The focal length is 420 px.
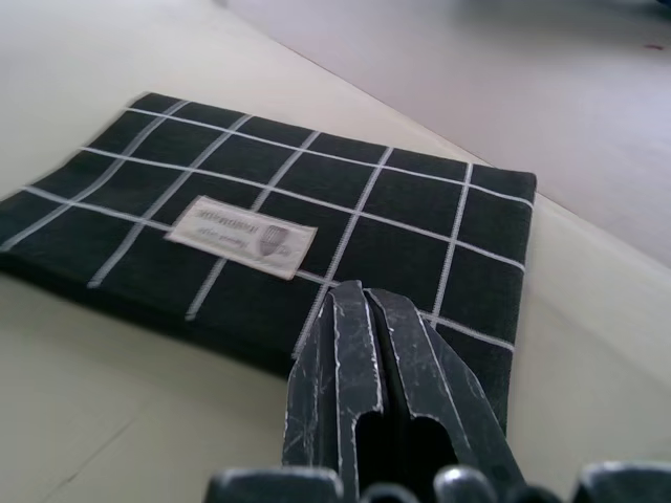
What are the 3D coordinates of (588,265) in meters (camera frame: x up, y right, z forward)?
(-0.006, 0.107, 0.170)

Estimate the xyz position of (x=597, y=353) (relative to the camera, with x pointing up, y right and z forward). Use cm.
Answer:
(-3.6, 9.4, 14.5)

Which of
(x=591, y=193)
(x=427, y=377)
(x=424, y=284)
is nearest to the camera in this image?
(x=427, y=377)

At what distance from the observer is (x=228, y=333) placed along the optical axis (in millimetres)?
135

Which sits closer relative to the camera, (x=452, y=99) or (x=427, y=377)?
(x=427, y=377)

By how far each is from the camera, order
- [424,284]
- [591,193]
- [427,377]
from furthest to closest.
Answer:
[591,193] → [424,284] → [427,377]

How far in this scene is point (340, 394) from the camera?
0.060 metres

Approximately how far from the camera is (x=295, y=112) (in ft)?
0.740

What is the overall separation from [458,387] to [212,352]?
0.098 meters

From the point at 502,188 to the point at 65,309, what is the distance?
182 mm

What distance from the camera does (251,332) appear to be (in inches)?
5.27

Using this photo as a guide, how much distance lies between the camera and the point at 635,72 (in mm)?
272

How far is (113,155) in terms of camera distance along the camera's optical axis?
0.191 meters

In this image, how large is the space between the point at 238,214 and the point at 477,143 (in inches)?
5.32

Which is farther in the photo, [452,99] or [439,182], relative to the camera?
[452,99]

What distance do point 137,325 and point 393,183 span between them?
11.1 centimetres

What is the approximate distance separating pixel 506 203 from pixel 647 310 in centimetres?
6.6

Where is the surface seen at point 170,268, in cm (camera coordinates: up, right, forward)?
(-0.6, -5.8, 15.0)

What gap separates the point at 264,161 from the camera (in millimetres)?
181

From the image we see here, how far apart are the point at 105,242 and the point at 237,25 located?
209 mm

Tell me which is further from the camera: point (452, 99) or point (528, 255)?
point (452, 99)

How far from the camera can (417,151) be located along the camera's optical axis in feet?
0.696

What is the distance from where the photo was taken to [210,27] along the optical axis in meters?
0.289
